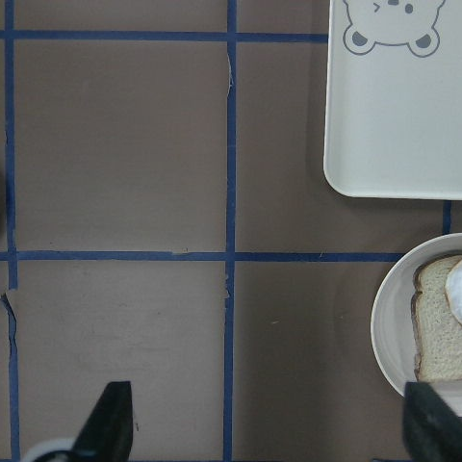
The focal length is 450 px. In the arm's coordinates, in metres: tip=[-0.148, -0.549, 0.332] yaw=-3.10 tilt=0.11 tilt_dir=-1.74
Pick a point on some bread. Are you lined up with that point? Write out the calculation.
Bread: at (452, 353)
Spot straight below the gripper: (237, 281)
Offset right in the picture ≈ 0.232 m
Offset up in the picture ≈ -0.082 m
Picture right, in the arm's axes = (cos(yaw), sin(yaw)) = (cos(-3.10), sin(-3.10)) = (-0.999, -0.042)
Picture up, in the arm's axes = (-sin(yaw), cos(yaw)) = (0.042, -0.999)
Move = offset right × picture right + offset up × picture up = 0.232 × (-0.999, -0.042) + (-0.082) × (0.042, -0.999) = (-0.235, 0.072) m
Goal = tip + move = (-0.148, -0.549) + (-0.235, 0.072) = (-0.383, -0.477) m
Distance to move = √((-0.235)² + 0.072²) = 0.246 m
Lined up (within 0.02 m)? 0.246 ≥ 0.02, so no
